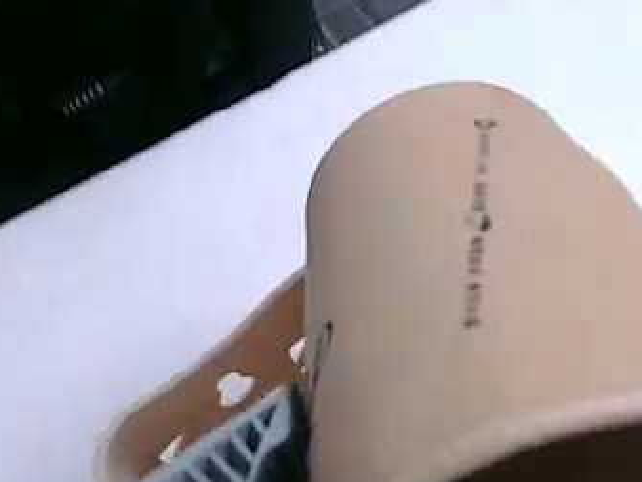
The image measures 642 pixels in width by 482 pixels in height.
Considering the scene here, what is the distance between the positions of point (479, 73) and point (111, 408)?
24.1 centimetres

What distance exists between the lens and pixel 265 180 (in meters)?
0.436

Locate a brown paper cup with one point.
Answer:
[562,355]

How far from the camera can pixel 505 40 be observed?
0.445m

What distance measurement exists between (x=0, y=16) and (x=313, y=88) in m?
0.344

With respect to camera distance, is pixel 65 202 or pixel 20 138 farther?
pixel 20 138

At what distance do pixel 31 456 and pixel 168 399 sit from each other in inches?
6.96

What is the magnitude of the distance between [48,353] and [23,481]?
0.198 feet

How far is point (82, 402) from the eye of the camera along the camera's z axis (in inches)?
15.46

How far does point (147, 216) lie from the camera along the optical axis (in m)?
0.438

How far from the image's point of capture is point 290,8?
0.794 meters

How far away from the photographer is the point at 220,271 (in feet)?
1.364

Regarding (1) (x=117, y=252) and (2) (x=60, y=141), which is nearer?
(1) (x=117, y=252)

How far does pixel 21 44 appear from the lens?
0.712 meters

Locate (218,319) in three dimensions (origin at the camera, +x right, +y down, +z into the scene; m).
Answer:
(-0.048, 0.036, 0.404)

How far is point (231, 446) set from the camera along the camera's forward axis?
11.9 centimetres

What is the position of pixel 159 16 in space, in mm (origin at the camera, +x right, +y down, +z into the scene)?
(-139, -194, 753)
